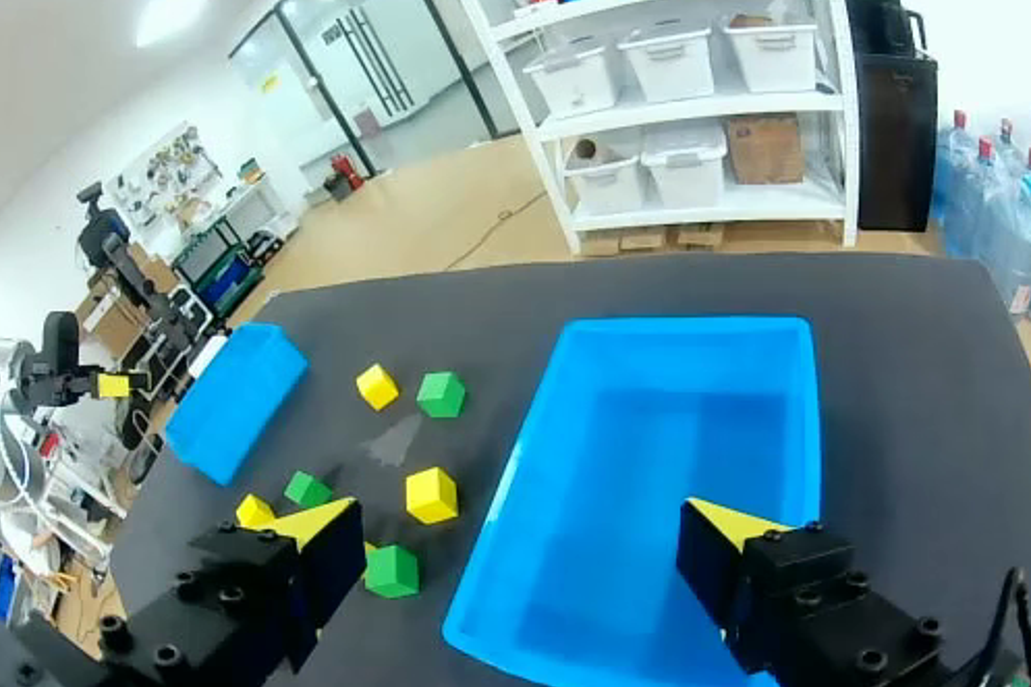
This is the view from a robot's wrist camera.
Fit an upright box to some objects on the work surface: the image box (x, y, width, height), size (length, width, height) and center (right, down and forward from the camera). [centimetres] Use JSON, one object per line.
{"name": "green cube", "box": [417, 372, 50, 47], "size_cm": [3.1, 3.0, 3.0], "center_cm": [-6.5, 5.1, 39.9]}

